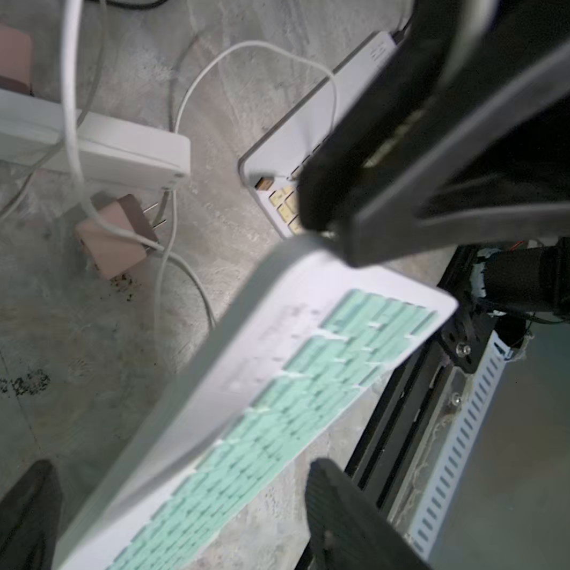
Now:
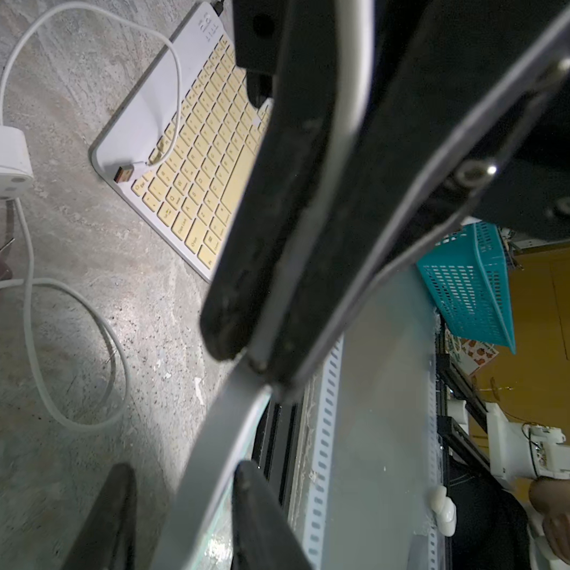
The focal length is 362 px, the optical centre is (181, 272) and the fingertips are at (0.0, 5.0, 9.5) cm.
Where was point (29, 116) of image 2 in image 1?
[197, 128]
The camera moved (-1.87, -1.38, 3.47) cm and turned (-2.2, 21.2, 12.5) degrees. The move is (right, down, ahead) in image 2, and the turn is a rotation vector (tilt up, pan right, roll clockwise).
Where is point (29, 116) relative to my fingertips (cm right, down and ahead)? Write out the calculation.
Same point in image 1: (197, 128)
Lens distortion: small
Without the rotation = (197, 128) rotated by (2.2, -21.2, -12.5) degrees = (22, 116)
Disparity in x = 22 − 29 = -7 px, too small to triangulate
Depth ≈ 23.8 cm
Right of the camera ≈ -10.0 cm
Down from the camera ≈ -9.7 cm
Offset = (right, down, depth) − fingertips = (-10.0, -9.7, 23.8) − (0.0, 5.0, 9.5) = (-10.0, -14.7, 14.3) cm
Between the fingers? no
